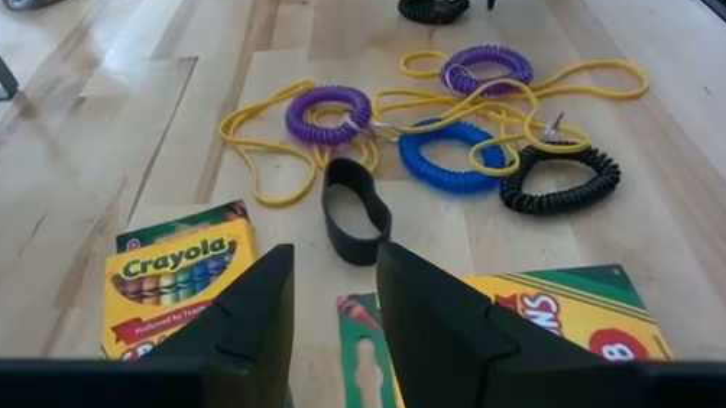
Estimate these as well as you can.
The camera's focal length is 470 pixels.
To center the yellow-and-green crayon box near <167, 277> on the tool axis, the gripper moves 69 mm to the left and 60 mm down.
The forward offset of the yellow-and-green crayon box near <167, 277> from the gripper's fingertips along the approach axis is 90 mm.
